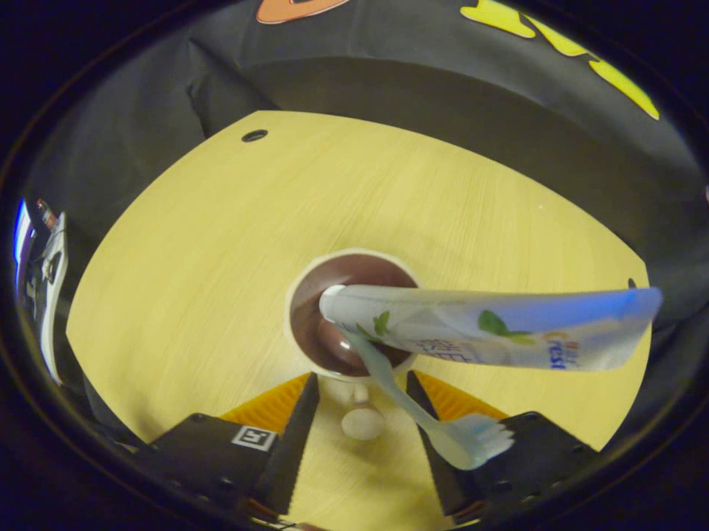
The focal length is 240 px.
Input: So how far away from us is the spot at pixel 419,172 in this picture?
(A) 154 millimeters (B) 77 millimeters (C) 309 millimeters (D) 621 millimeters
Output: (C)
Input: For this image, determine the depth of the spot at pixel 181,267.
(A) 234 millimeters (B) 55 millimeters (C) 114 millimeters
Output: (A)
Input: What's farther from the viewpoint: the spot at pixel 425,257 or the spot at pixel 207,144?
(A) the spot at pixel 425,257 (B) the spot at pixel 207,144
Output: (B)
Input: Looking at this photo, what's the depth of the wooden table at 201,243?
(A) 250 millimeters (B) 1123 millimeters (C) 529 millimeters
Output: (A)
